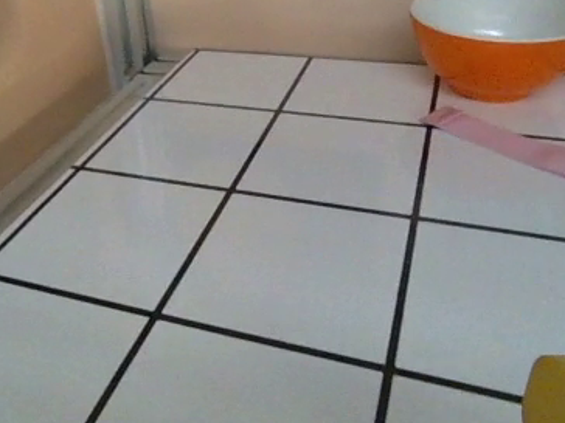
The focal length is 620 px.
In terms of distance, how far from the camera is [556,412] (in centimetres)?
9.4

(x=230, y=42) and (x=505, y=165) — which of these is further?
(x=230, y=42)

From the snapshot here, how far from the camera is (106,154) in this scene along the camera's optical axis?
0.382m

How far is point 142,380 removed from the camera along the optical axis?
0.792 feet

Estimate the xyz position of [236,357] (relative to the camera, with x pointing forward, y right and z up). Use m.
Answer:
(0.251, -0.019, -0.058)

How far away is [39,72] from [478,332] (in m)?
0.360

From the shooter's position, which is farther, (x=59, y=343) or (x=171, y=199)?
(x=171, y=199)

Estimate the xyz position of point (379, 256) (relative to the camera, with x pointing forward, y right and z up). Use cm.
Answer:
(30.2, 4.5, -2.1)

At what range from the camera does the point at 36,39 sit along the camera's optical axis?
44.2cm

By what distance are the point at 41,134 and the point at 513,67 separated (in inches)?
13.27

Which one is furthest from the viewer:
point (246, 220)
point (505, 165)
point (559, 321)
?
point (505, 165)

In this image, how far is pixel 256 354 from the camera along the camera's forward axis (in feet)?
0.830

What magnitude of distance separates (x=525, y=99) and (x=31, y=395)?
1.170 ft

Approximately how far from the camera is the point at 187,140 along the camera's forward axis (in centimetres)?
39.5

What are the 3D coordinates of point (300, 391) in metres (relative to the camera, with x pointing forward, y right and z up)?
(0.239, 0.006, -0.067)

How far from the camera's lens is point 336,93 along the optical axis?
1.462ft

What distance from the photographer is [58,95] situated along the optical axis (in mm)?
474

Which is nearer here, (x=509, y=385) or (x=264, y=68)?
(x=509, y=385)

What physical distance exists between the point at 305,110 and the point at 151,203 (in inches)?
5.55

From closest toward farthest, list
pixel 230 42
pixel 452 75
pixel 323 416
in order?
pixel 323 416 < pixel 452 75 < pixel 230 42

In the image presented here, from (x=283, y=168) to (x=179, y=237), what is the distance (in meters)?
0.085

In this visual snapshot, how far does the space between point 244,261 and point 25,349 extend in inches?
4.20

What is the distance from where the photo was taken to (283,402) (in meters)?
0.235
